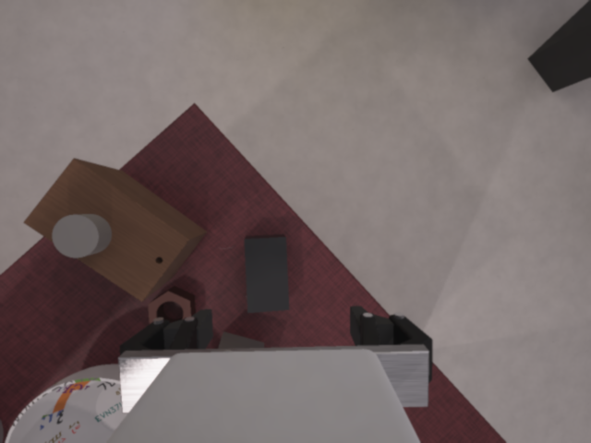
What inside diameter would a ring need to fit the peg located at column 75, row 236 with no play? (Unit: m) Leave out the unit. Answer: 0.029
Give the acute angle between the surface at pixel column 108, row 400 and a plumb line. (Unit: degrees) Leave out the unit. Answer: 90
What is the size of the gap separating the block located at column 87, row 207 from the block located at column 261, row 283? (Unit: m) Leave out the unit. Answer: 0.039
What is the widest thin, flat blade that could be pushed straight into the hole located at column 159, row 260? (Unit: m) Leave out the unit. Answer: 0.005
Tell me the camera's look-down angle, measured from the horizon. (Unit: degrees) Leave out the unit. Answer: 83
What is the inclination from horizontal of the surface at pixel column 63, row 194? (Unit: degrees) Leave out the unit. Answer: 0
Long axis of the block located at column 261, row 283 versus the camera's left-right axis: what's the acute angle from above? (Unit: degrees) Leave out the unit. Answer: 88
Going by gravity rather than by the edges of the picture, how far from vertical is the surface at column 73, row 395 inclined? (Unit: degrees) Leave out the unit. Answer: 41
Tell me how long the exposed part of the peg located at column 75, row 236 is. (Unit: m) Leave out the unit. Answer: 0.019
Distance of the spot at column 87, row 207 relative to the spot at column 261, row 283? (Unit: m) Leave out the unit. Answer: 0.153
